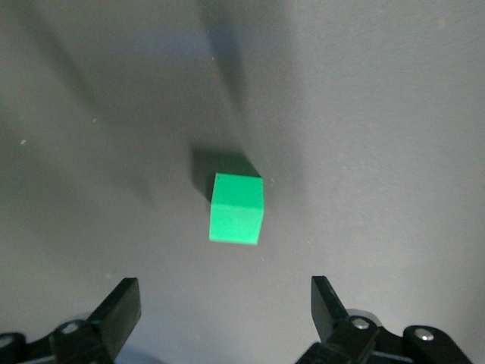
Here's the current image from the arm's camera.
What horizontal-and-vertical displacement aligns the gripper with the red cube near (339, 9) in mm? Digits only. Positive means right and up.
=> No red cube in view
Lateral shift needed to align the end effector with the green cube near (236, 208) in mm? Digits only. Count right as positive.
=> 5
